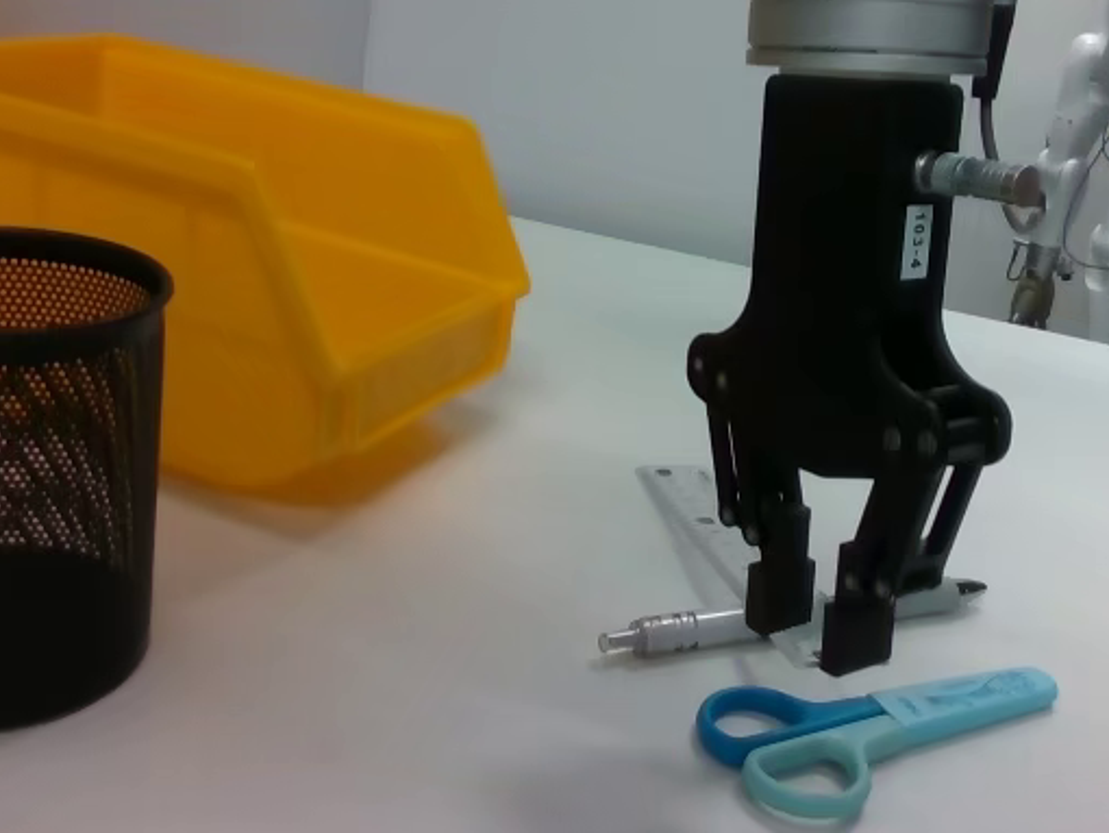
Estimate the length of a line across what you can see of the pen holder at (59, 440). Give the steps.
Actual size ≈ 12.6 cm
Edge pixels: (56, 233), (56, 714)
Size in the image = 714 - 233 = 481 px
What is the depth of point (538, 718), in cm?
36.3
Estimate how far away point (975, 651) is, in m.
0.434
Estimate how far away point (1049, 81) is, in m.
2.408
